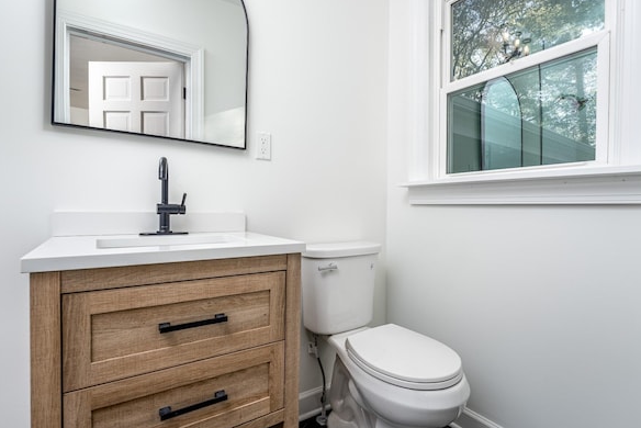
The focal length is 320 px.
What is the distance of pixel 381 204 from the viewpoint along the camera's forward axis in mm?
1808

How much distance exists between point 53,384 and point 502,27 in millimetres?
1939

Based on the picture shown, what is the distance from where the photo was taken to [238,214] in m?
1.31

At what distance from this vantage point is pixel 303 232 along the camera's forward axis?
150 centimetres

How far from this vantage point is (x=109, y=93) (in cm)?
108

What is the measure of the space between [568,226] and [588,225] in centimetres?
6

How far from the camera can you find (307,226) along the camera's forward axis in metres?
1.51

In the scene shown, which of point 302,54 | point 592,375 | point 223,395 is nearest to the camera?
point 223,395

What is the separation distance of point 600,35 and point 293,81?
1147 millimetres

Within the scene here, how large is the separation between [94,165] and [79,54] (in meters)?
0.36

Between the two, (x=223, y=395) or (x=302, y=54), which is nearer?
(x=223, y=395)

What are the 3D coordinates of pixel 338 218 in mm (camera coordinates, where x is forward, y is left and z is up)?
(1627, -93, -25)

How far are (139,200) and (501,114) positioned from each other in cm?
151

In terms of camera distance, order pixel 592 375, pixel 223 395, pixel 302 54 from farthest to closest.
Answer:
pixel 302 54 > pixel 592 375 > pixel 223 395

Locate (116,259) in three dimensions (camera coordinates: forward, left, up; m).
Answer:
(0.69, 0.44, -0.10)

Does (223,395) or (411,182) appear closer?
(223,395)

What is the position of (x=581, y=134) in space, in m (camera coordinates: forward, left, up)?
(1.14, -0.94, 0.29)

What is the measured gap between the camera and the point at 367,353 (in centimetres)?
111

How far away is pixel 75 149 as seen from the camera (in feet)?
3.37

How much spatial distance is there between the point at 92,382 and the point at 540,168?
1.54 meters

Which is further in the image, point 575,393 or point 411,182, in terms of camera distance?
point 411,182

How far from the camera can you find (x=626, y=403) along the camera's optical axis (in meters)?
0.99

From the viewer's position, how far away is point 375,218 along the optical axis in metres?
1.78
